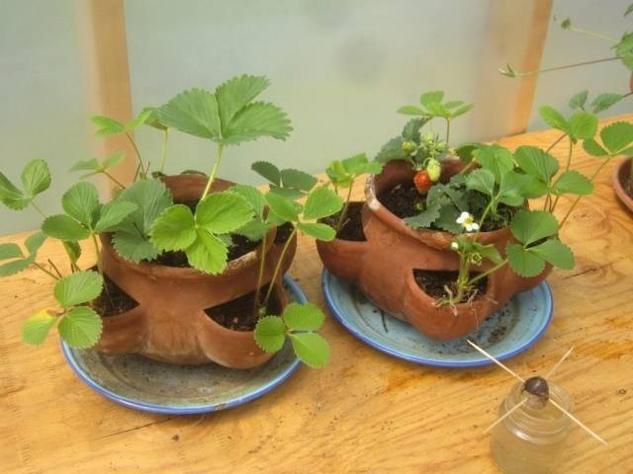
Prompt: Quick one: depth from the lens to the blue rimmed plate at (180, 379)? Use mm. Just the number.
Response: 1012

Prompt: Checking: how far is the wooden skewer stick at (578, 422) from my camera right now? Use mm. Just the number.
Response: 899

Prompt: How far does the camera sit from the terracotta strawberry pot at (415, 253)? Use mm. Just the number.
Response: 1029

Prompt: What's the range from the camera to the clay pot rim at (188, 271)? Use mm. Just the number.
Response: 935

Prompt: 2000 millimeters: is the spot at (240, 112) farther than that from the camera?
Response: Nope

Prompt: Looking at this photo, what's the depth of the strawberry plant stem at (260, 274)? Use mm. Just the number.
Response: 966

